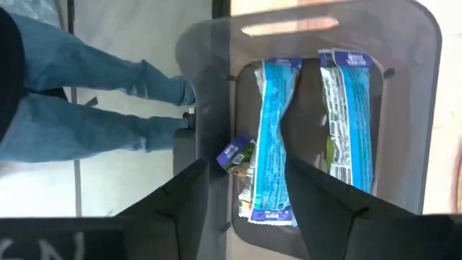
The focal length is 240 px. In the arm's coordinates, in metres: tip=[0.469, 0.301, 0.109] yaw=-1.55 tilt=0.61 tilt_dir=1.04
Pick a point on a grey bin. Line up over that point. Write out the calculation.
Grey bin: pixel (404, 108)
Spot straight below the gripper: (303, 144)
Gap right in the picture ≈ 0.068 m
Gap up in the picture ≈ 0.030 m
Picture right, in the arm's axes = (cos(yaw), sin(yaw)) = (cos(-1.55), sin(-1.55)) = (0.021, -1.000)
Picture up, in the arm's axes = (-sin(yaw), cos(yaw)) = (1.000, 0.021)
Move = gap right × picture right + gap up × picture up = 0.068 × (0.021, -1.000) + 0.030 × (1.000, 0.021) = (0.031, -0.067) m
Target = tip + move = (0.469, 0.301) + (0.031, -0.067) = (0.500, 0.234) m
Distance to move = √(0.031² + (-0.067)²) = 0.074 m
Lined up already (within 0.02 m)? 0.074 ≥ 0.02, so no
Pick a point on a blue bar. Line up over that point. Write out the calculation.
Blue bar: pixel (274, 123)
Spot straight below the gripper: (303, 144)
Gap right in the picture ≈ -0.013 m
Gap up in the picture ≈ 0.019 m
Picture right, in the arm's axes = (cos(yaw), sin(yaw)) = (cos(-1.55), sin(-1.55)) = (0.021, -1.000)
Picture up, in the arm's axes = (-sin(yaw), cos(yaw)) = (1.000, 0.021)
Move = gap right × picture right + gap up × picture up = -0.013 × (0.021, -1.000) + 0.019 × (1.000, 0.021) = (0.019, 0.013) m
Target = tip + move = (0.469, 0.301) + (0.019, 0.013) = (0.488, 0.314) m
Distance to move = √(0.019² + 0.013²) = 0.023 m
Lined up already (within 0.02 m)? 0.023 ≥ 0.02, so no
